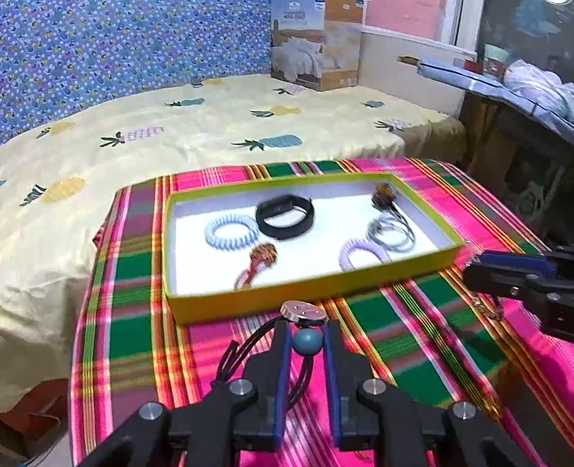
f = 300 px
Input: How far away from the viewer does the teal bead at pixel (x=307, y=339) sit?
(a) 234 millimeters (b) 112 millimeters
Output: (b) 112 millimeters
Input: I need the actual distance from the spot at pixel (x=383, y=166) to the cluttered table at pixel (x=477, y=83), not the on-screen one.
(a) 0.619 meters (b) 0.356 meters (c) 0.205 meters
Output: (b) 0.356 meters
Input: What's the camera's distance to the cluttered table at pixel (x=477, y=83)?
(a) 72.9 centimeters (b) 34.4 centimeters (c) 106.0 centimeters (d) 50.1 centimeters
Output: (d) 50.1 centimeters
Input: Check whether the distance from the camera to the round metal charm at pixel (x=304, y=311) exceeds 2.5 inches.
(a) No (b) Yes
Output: (b) Yes
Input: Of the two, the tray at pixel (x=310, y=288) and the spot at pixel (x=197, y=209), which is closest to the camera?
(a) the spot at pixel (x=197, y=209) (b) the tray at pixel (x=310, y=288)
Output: (b) the tray at pixel (x=310, y=288)
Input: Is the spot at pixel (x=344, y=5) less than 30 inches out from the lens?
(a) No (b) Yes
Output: (a) No
